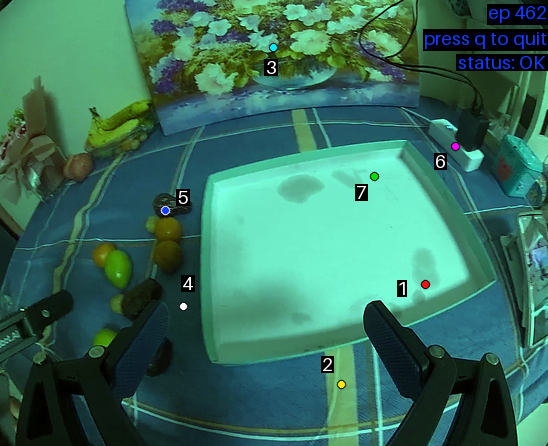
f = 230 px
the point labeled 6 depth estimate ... 28.3 centimeters
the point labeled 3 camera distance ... 34.4 centimeters
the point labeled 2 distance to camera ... 15.2 centimeters
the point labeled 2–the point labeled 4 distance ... 17.0 centimeters
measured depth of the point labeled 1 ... 18.9 centimeters
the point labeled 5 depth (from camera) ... 28.1 centimeters
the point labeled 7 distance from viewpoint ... 28.2 centimeters
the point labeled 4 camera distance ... 21.6 centimeters
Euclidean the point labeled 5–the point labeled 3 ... 35.1 centimeters
